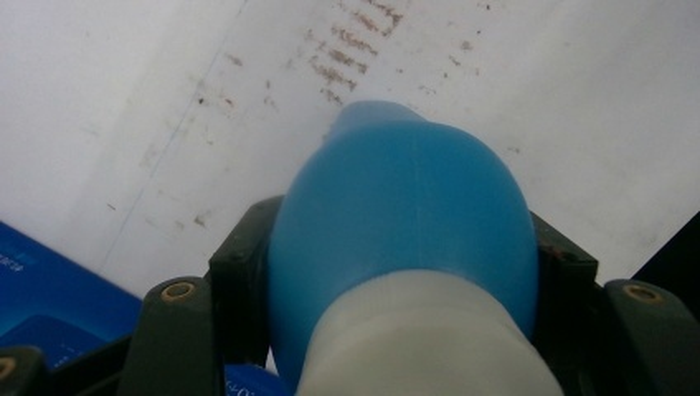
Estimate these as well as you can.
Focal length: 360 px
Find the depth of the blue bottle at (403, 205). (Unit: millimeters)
71 mm

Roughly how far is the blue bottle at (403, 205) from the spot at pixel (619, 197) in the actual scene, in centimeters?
21.3 cm

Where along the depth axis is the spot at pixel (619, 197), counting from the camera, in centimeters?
21.8 cm

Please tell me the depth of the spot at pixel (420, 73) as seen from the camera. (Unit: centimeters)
20.1 cm

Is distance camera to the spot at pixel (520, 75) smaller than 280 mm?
yes

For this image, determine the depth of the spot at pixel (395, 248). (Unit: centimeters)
6.8 cm

